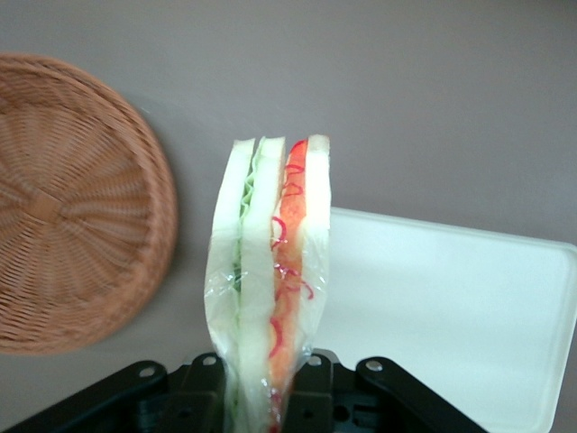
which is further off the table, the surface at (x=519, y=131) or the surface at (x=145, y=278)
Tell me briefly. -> It's the surface at (x=145, y=278).
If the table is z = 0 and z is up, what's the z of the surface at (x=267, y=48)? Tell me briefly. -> Its height is 0.0 inches.
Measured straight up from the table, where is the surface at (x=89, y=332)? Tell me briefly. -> It's 2.1 inches up.
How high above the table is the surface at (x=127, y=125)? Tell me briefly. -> Its height is 2.2 inches.
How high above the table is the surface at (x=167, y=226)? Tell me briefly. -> Its height is 2.3 inches.
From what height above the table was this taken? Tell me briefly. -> It's 16.0 inches up.
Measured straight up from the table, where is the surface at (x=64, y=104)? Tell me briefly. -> It's 0.8 inches up.
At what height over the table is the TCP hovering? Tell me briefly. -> The drop is 9.8 inches.
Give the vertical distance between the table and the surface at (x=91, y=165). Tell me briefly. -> Its height is 0.6 inches.
